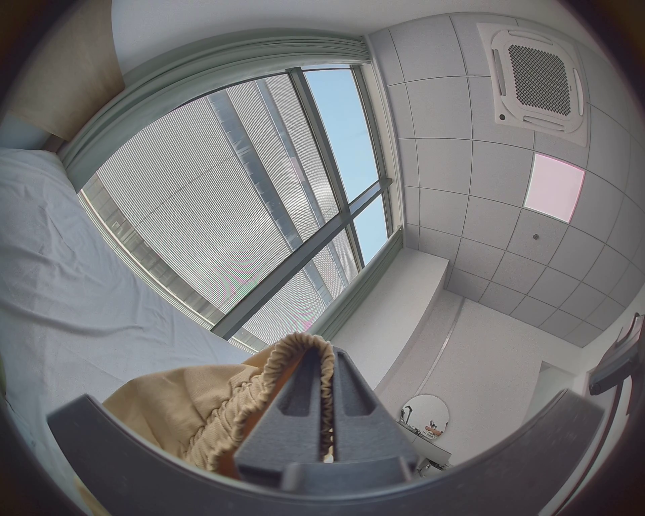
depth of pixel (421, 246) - 254 cm.
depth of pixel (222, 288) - 120 cm.
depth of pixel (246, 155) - 103 cm.
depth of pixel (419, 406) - 162 cm.
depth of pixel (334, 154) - 157 cm.
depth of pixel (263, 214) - 126 cm.
